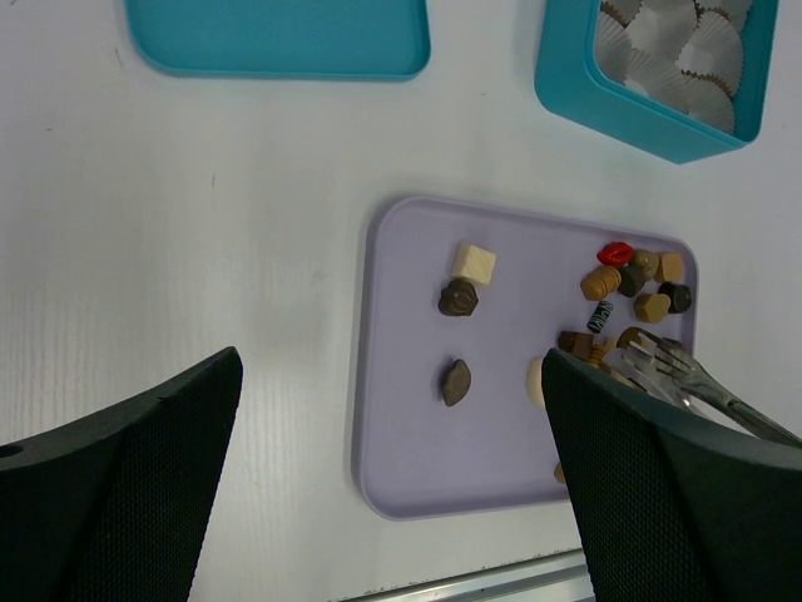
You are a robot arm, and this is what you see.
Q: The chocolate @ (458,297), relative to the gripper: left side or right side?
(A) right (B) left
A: A
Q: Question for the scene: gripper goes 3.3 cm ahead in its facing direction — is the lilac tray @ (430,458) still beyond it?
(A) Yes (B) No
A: A
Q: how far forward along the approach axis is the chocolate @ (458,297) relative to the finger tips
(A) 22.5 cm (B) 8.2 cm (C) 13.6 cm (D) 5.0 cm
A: C
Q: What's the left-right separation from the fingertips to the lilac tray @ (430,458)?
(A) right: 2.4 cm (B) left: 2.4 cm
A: A
